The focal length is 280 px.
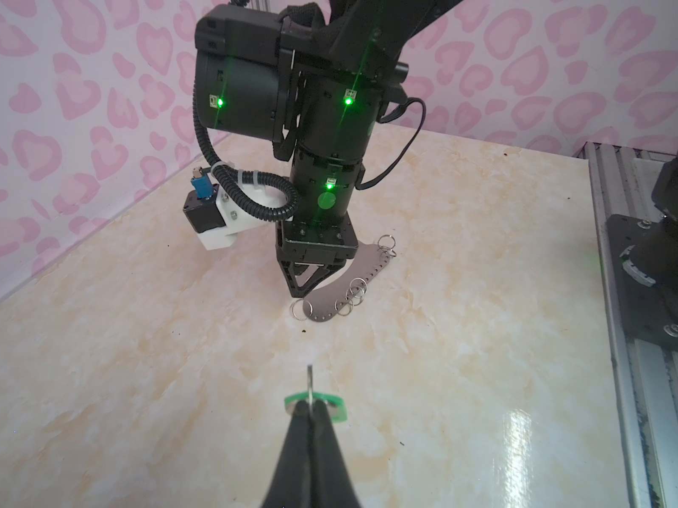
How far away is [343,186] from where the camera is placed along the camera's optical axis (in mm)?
227

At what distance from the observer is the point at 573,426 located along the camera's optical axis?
0.287 metres

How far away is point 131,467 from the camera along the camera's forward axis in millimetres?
243

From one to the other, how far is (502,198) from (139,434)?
0.577 meters

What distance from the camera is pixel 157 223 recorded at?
45.5 cm

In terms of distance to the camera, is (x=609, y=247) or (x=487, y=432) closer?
(x=487, y=432)

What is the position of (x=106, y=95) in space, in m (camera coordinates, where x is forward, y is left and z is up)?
(0.429, 0.385, 0.246)

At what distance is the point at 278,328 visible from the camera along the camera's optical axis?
1.109 feet

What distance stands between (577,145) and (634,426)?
525mm

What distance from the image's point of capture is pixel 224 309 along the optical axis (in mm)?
353

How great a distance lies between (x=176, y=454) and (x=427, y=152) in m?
0.600

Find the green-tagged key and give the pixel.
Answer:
(309,380)

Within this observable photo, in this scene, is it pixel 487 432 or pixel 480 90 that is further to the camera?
pixel 480 90

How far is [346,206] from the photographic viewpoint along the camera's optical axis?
9.66 inches

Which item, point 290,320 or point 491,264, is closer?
point 290,320

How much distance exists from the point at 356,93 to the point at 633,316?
15.32 inches

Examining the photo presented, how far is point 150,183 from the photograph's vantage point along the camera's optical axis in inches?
21.08

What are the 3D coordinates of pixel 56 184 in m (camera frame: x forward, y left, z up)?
(0.398, 0.443, 0.101)
